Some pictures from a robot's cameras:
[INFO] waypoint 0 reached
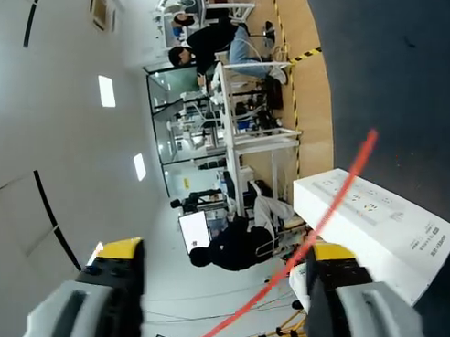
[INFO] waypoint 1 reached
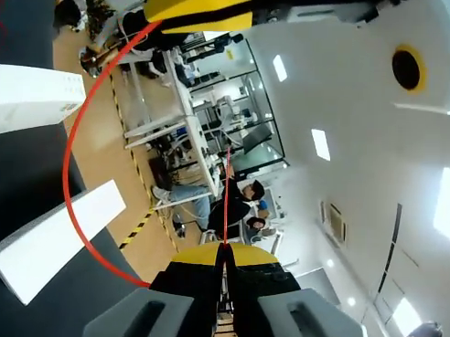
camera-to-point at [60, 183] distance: 0.3 meters
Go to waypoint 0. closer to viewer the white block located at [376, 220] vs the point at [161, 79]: the white block located at [376, 220]
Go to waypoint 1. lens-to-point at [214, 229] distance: 2.3 meters
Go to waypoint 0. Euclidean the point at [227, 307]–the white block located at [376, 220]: 2.8 meters
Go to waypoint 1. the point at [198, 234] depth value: 3.1 meters
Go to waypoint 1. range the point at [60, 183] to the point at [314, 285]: 6.1 meters
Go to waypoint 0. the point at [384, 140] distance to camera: 0.2 meters
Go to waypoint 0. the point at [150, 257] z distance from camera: 3.5 meters
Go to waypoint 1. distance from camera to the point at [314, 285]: 4.4 meters
